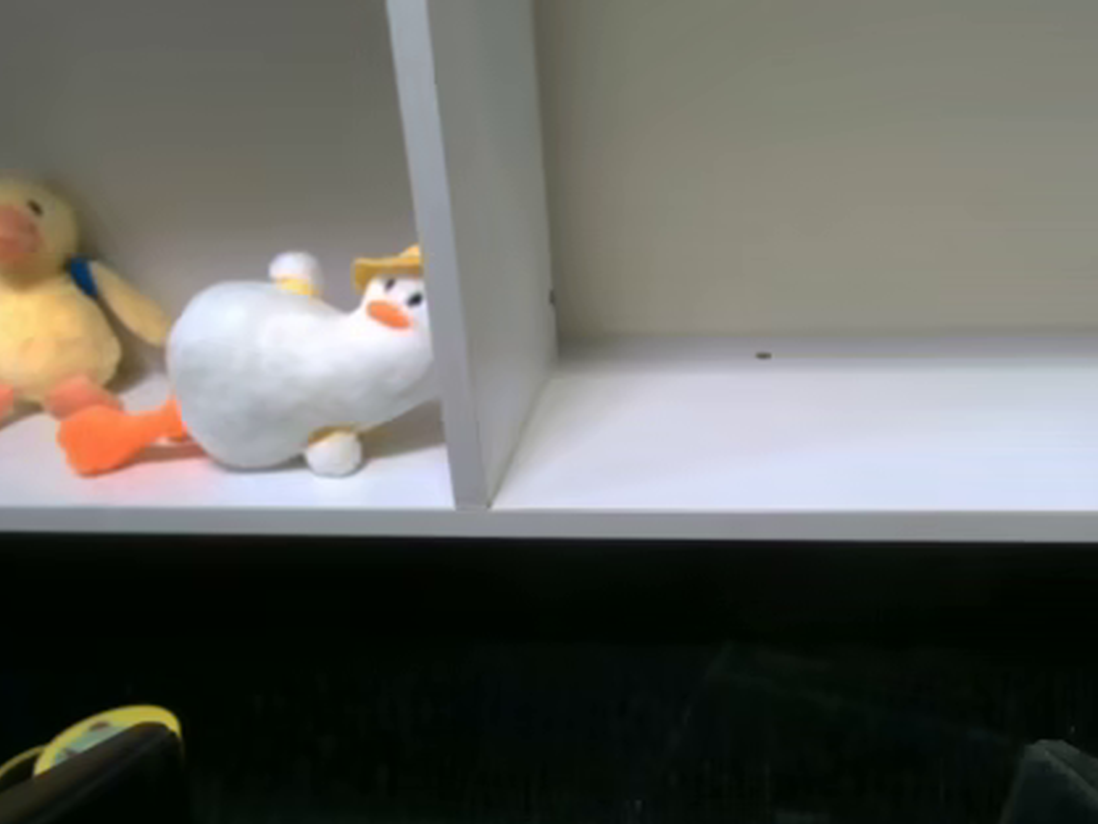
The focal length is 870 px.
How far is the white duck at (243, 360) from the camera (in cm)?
35.0
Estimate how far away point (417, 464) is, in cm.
34.6
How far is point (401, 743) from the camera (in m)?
0.339
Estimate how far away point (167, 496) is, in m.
0.334
